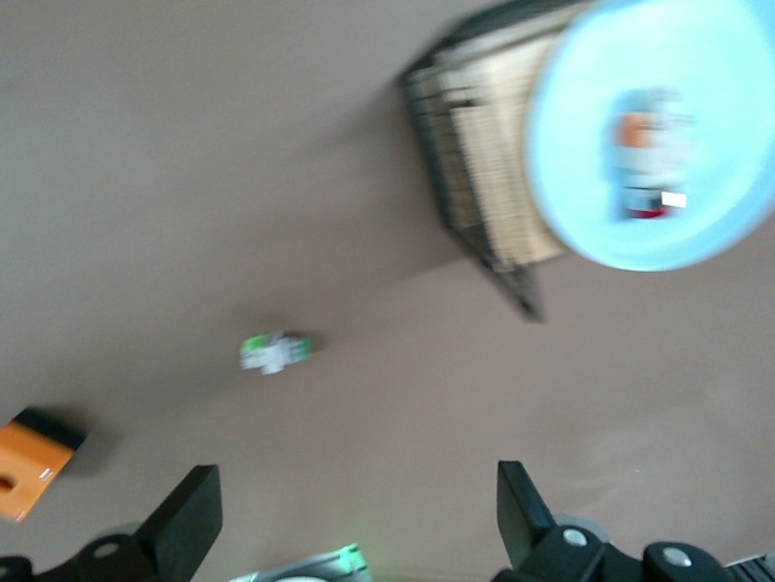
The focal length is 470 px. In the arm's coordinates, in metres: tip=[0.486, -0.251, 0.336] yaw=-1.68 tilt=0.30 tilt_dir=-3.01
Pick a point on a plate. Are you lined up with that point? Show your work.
Plate: at (704, 49)
Going straight down, the gripper lands at: (355, 233)
Offset right in the image ≈ 0.229 m
Offset up in the image ≈ 0.153 m
Image right, in the arm's axes = (cos(yaw), sin(yaw)) = (cos(-1.68), sin(-1.68)) = (-0.109, -0.994)
Image up, in the arm's axes = (-sin(yaw), cos(yaw)) = (0.994, -0.109)
Move = offset right * image right + offset up * image up = 0.229 * (-0.109, -0.994) + 0.153 * (0.994, -0.109) = (0.127, -0.244) m
New position = tip + move = (0.486, -0.251) + (0.127, -0.244) = (0.613, -0.495) m
Length of the move = sqrt(0.127^2 + (-0.244)^2) = 0.275 m
Lined up (within 0.02 m)? 0.275 >= 0.02, so no
